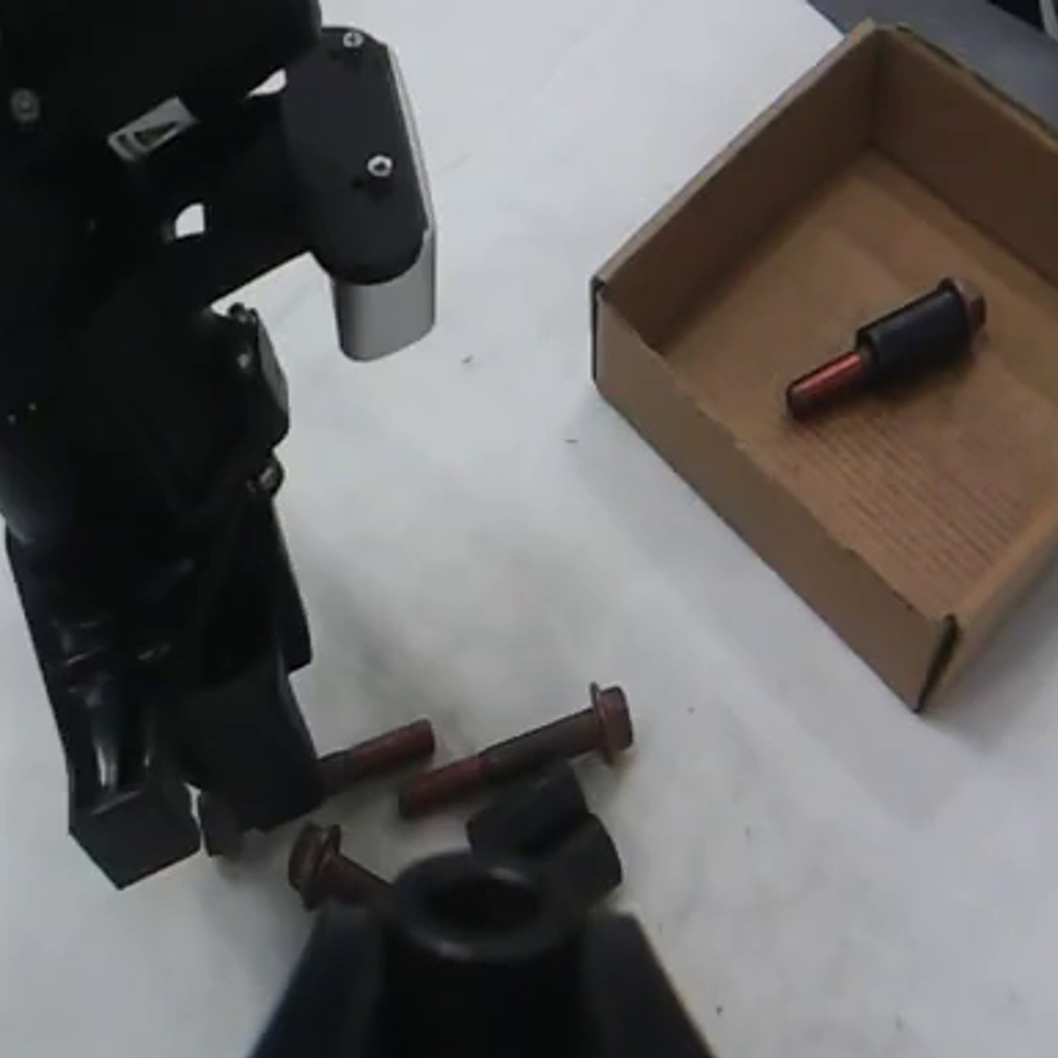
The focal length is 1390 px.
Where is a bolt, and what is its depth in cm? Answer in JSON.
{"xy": [600, 729], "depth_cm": 36.9}
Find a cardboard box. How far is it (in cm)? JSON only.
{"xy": [910, 509], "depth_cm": 39.5}
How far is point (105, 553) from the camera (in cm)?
28.1
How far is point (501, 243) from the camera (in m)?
0.455
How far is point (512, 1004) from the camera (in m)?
0.100
